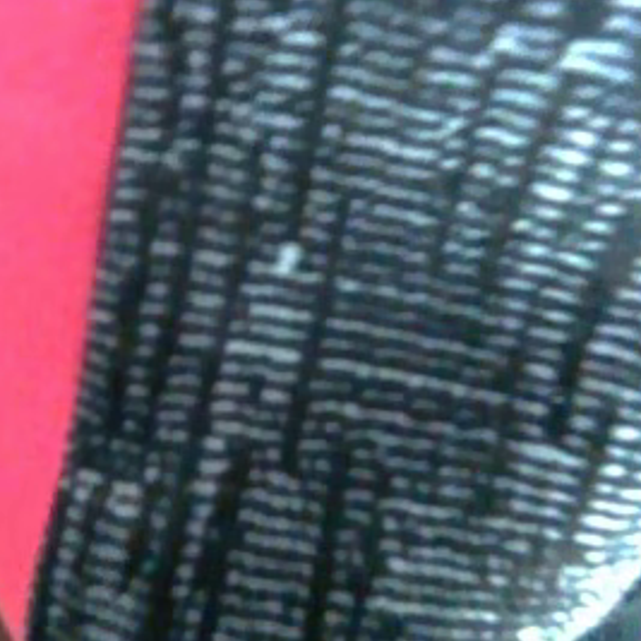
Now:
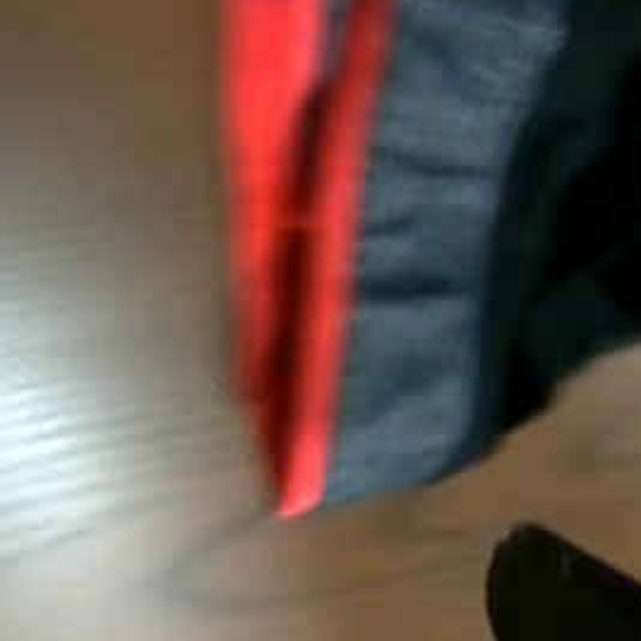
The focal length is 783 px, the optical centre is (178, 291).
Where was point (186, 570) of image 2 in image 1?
out of view
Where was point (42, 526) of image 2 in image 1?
out of view
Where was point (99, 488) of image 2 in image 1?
out of view
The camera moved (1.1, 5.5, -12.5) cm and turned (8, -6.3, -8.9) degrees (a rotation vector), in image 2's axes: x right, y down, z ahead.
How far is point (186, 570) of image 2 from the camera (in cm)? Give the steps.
Match in image 1: out of view, so can't triangulate
Estimated depth ≈ 28.3 cm
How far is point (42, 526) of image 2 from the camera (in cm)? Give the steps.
Match in image 1: out of view, so can't triangulate
Estimated depth ≈ 25.1 cm
